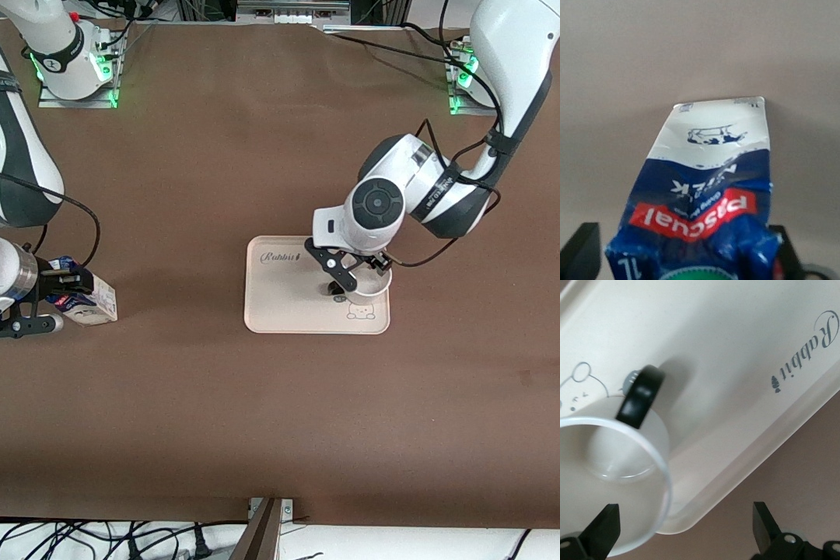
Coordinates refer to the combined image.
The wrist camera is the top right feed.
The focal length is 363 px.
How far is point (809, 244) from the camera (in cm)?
31.6
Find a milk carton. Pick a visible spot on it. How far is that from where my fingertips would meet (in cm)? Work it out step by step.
Where the fingertips would meet: pixel (686, 240), depth ≈ 16.4 cm
Milk carton: pixel (703, 201), depth ≈ 14.9 cm
Ahead = object depth − fingertip depth = 14.9 − 16.4 = -1.5 cm
Right of the fingertips ≈ 0.8 cm
Down from the fingertips ≈ -2.2 cm
Total distance = √(ahead² + right² + down²) = √((-1.5)² + 0.8² + (-2.2)²) = 2.8 cm
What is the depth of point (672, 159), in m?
0.19
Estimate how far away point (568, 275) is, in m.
0.12
